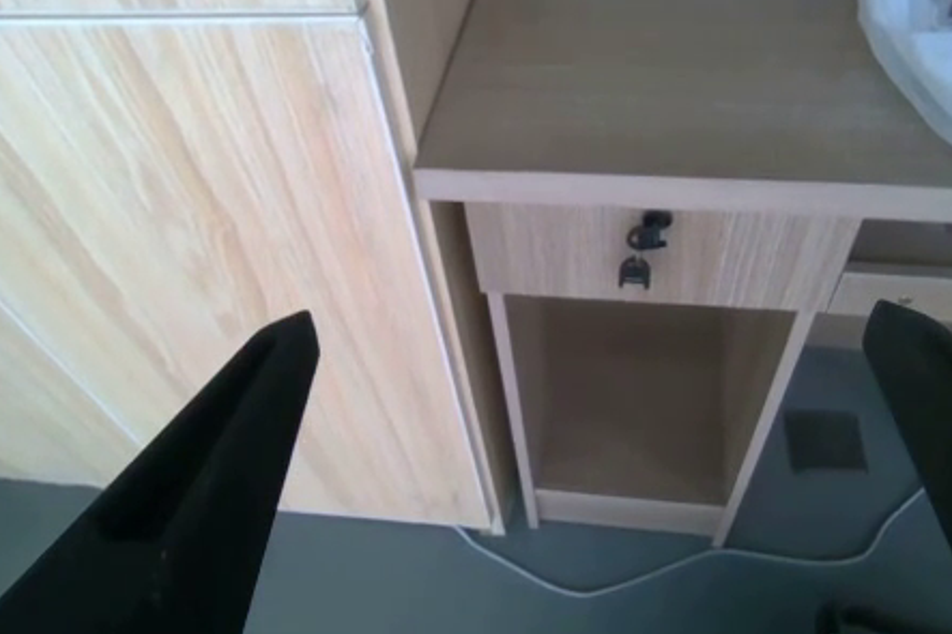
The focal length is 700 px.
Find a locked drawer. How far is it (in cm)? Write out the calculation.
Pixel: (686, 258)
Edges: (474, 250), (843, 263)
Apparent span = √((843 - 474)² + (263 - 250)²) = 369 px
True span ≈ 29.7 cm
Depth = focal length × true span / apparent span = 700 × 29.7 / 369 = 56.3 cm
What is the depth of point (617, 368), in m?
1.102
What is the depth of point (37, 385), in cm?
79.4
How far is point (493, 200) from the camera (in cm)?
52.8
